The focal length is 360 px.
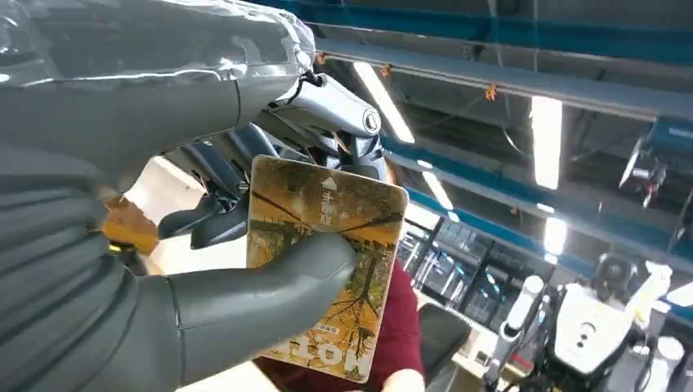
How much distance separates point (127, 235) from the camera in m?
0.853

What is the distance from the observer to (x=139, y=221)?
0.905 metres

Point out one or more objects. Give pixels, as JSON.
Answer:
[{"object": "card", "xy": [372, 285]}]

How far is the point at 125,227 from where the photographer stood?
0.856m

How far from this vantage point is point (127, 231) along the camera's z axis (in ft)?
2.810

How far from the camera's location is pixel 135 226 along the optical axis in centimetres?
88.3
